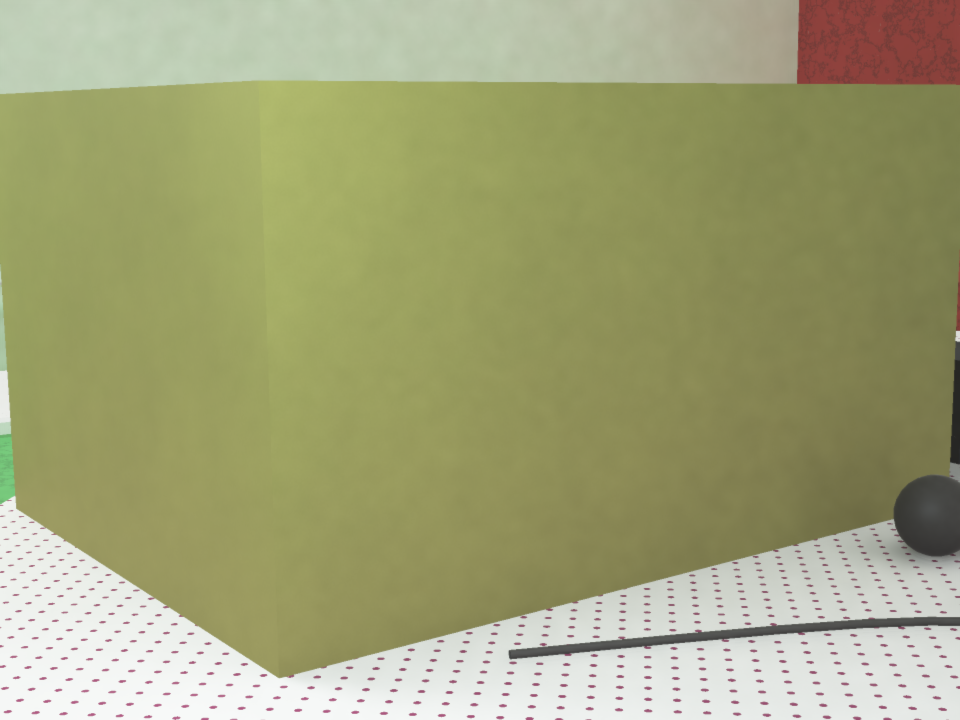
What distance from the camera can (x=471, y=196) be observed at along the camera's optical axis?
1.857 feet

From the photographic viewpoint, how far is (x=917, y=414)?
748 millimetres

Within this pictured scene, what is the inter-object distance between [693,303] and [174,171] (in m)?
0.232

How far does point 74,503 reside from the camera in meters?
0.707

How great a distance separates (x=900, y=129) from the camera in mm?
711

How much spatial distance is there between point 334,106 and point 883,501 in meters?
0.374

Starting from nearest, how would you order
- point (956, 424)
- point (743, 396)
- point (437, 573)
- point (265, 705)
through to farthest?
point (265, 705)
point (437, 573)
point (743, 396)
point (956, 424)

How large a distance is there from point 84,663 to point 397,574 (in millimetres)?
125

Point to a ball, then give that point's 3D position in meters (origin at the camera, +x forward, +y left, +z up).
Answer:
[929, 515], at (0.666, -0.206, -0.071)

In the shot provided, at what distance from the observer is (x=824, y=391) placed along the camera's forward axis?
2.306 feet

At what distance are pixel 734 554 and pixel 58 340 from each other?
33.9 centimetres

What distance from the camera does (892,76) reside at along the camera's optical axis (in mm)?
5179

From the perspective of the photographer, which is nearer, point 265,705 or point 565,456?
point 265,705

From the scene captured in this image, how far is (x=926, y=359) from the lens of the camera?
0.746 m

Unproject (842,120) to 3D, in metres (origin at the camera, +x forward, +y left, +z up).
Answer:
(0.685, -0.171, 0.113)

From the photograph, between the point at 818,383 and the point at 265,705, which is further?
the point at 818,383

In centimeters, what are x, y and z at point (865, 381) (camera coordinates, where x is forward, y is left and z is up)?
(72.0, -19.1, -1.1)

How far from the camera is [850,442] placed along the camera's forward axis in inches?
28.32
